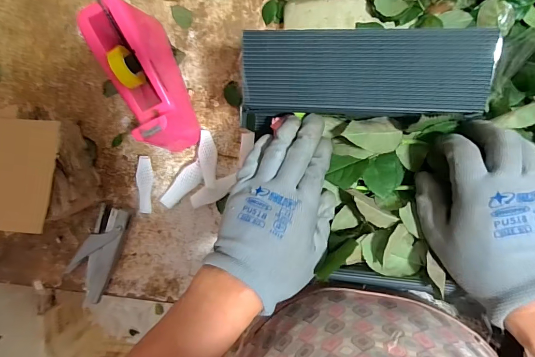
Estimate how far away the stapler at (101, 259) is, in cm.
52.4
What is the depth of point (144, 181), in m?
0.51
